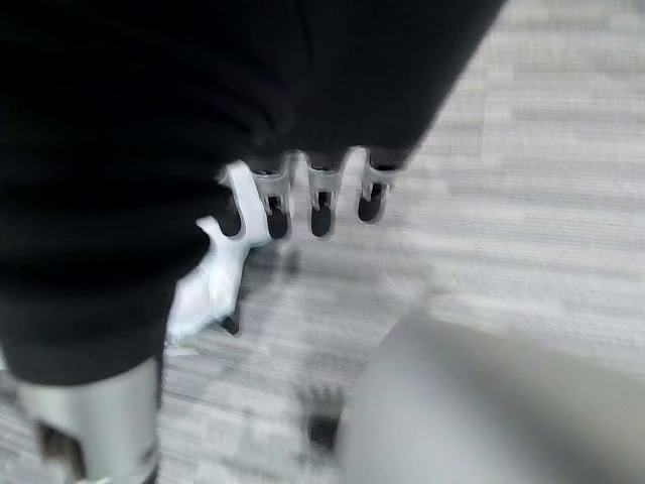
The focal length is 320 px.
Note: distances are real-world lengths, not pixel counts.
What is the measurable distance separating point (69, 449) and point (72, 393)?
2.8cm

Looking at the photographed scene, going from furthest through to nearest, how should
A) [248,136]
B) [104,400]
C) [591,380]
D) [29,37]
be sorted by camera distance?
[591,380]
[104,400]
[248,136]
[29,37]

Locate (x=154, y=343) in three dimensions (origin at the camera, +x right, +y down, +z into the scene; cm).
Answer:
(-4.1, 2.3, 8.5)

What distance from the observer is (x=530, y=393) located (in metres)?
0.168

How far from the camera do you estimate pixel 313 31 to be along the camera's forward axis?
4.7cm

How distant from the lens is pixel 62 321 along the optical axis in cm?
6.6

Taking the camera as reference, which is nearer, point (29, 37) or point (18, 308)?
point (29, 37)

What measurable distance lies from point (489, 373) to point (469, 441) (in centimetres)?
3.9

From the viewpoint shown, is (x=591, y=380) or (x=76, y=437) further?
(x=591, y=380)

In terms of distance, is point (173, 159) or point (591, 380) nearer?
point (173, 159)

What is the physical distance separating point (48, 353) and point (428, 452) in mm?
187

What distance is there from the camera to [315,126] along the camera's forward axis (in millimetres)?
73

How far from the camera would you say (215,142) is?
0.179 feet

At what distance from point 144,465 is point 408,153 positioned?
0.478 ft

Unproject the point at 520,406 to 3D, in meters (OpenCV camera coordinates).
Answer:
(0.110, 0.077, 0.165)

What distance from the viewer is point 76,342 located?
0.071 m

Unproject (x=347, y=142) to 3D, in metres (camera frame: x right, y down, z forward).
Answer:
(0.010, -0.029, 0.080)

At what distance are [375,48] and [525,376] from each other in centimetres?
19.3

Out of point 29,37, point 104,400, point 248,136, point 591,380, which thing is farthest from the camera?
point 591,380

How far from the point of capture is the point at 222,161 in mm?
58

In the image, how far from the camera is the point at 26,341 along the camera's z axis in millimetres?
68

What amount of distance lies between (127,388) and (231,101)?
84 millimetres

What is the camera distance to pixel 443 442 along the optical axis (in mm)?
175
